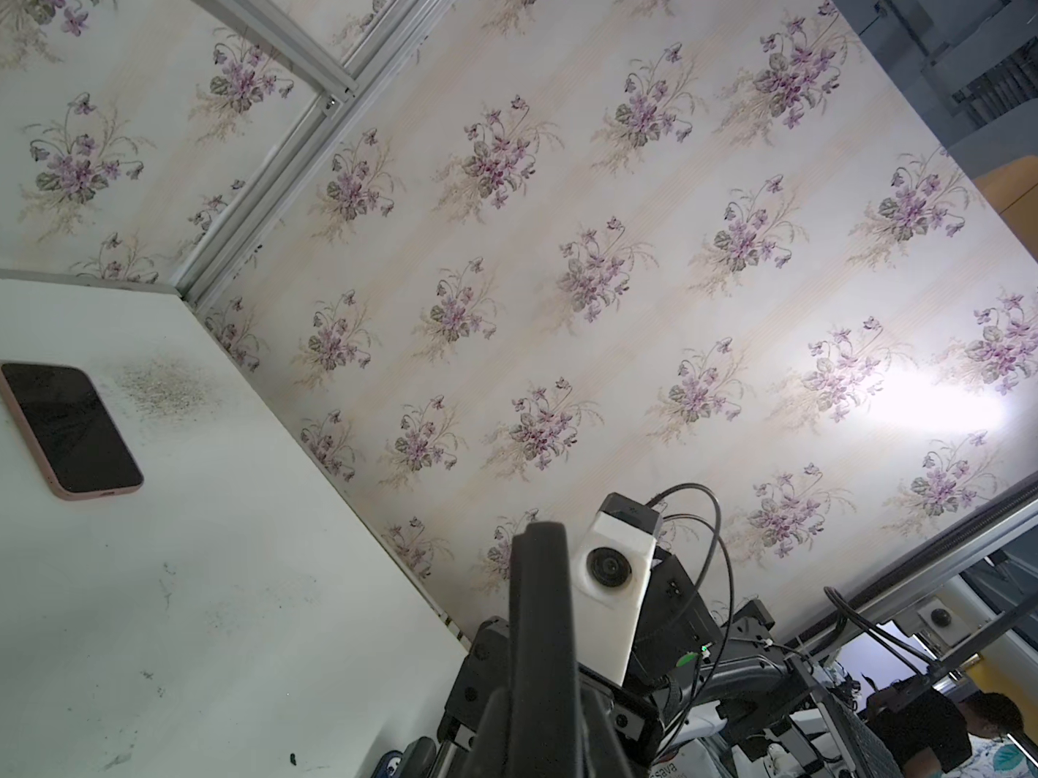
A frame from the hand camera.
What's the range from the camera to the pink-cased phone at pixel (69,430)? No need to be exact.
Roughly 19 inches.
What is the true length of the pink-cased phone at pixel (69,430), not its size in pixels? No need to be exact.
close to 6 inches
